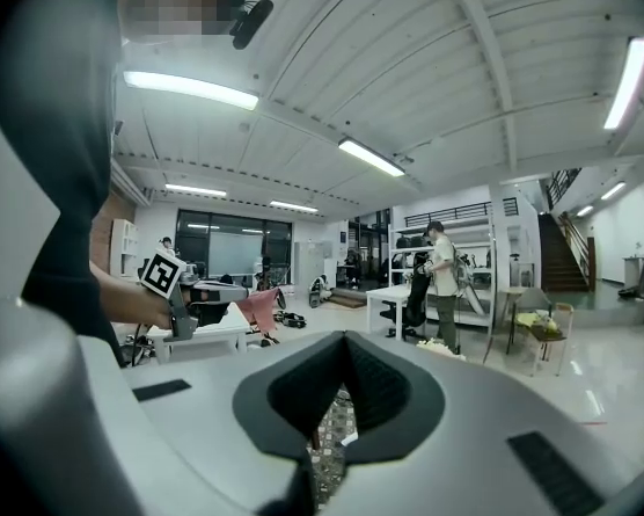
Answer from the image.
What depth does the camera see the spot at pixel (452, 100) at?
111.7 cm
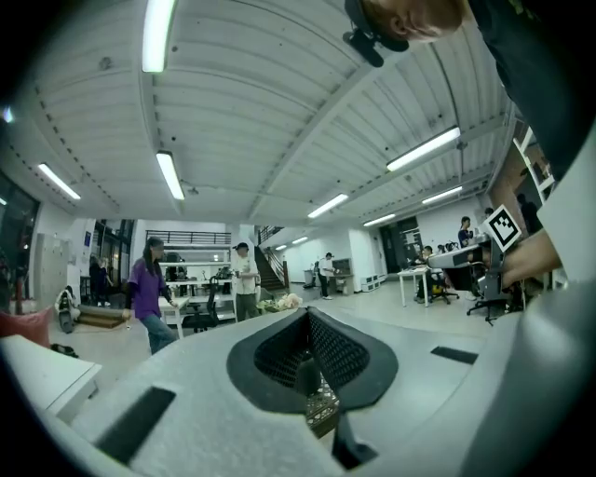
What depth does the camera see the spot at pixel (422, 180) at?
284.5 cm
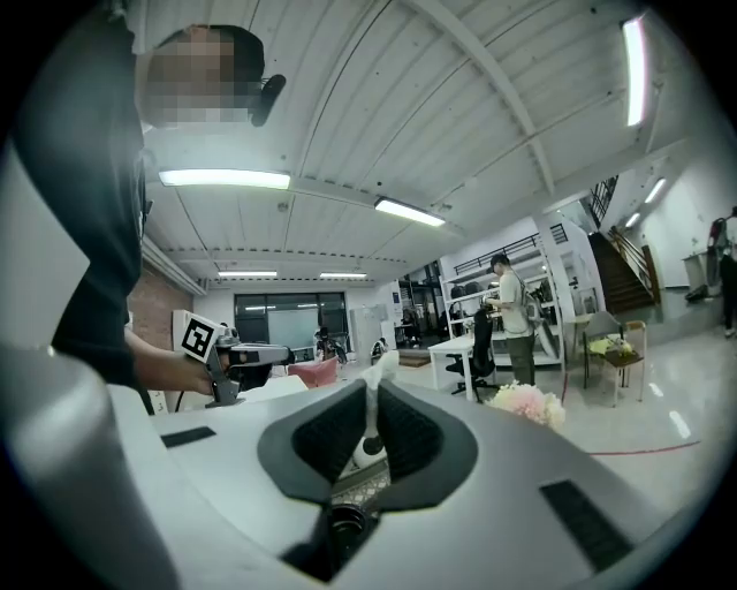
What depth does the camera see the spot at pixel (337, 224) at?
272.0 cm
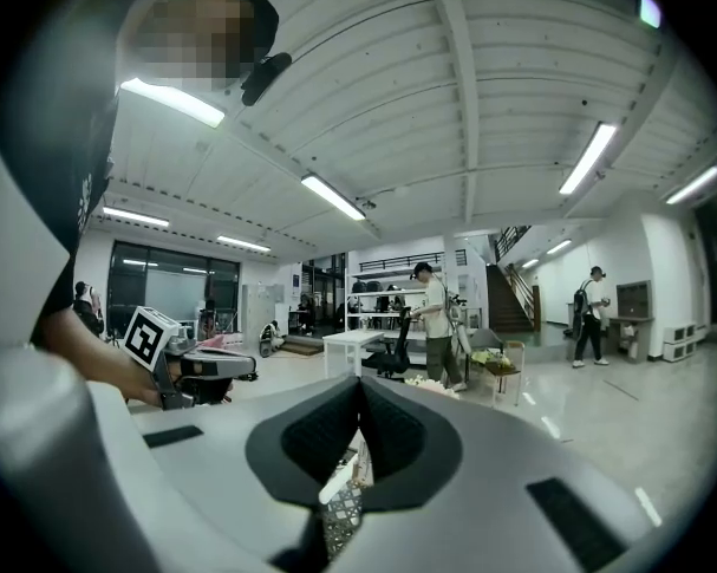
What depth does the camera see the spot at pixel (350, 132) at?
149.2 cm
